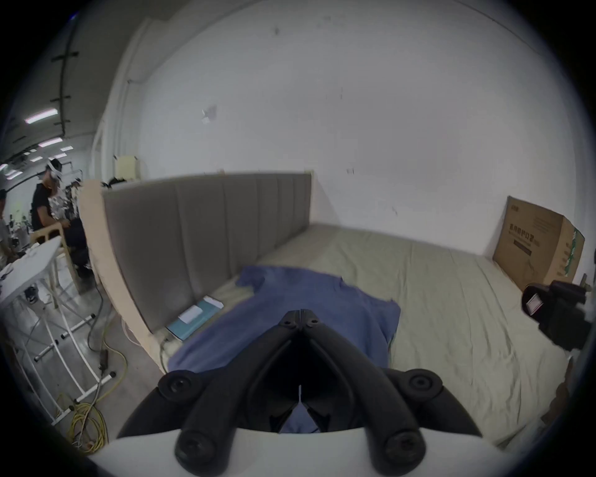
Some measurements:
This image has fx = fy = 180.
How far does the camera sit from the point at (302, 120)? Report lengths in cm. 107.9 cm
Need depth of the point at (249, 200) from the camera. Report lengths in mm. 585 mm
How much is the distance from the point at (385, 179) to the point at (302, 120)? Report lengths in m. 0.712 m
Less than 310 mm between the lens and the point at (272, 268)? Nope
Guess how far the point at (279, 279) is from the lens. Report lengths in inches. 22.9 in
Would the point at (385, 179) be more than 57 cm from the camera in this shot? Yep
